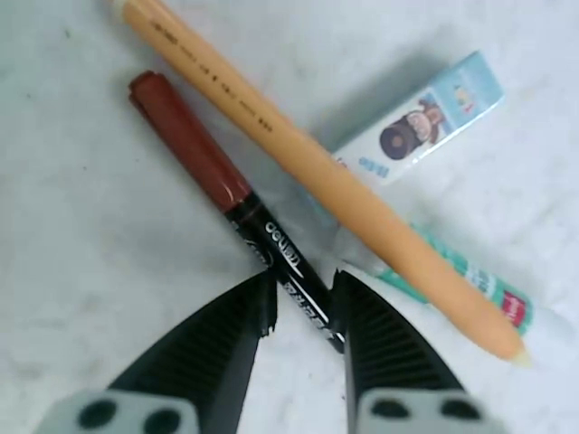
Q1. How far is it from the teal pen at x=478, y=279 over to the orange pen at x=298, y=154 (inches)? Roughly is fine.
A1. around 3 in

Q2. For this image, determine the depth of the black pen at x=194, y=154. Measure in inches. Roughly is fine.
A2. around 5 in

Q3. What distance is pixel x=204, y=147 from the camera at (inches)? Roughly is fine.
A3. around 5 in

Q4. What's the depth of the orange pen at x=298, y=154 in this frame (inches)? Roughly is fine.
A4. around 5 in

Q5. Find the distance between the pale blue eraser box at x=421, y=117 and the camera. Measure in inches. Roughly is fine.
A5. around 4 in

